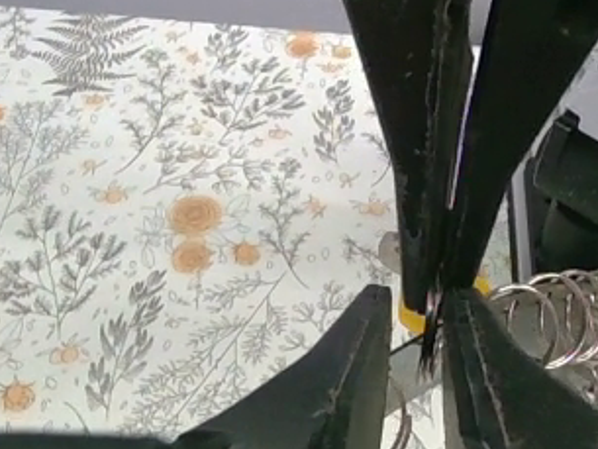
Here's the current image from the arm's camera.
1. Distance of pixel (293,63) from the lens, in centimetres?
72.3 centimetres
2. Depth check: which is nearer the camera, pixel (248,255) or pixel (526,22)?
Pixel (526,22)
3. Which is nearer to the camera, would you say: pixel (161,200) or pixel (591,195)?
Pixel (591,195)
